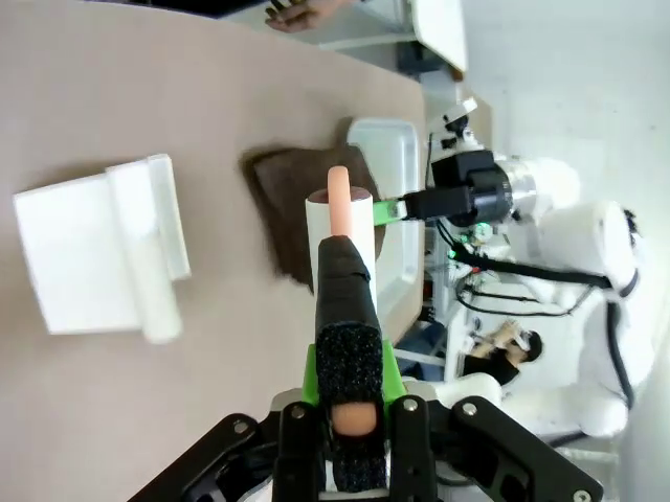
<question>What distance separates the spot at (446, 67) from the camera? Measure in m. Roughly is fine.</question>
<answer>3.4</answer>
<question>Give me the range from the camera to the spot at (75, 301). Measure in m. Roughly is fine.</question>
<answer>0.2</answer>
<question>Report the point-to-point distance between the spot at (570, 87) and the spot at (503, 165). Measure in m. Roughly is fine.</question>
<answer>3.7</answer>
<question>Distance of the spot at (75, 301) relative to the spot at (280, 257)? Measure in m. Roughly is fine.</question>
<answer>0.3</answer>
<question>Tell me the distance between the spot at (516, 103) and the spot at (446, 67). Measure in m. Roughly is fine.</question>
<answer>0.8</answer>
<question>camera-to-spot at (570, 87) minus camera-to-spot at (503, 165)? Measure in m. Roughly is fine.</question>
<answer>2.5</answer>
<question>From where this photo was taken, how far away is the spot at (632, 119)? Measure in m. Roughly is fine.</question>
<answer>2.7</answer>
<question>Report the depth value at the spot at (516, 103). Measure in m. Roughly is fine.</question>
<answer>3.3</answer>
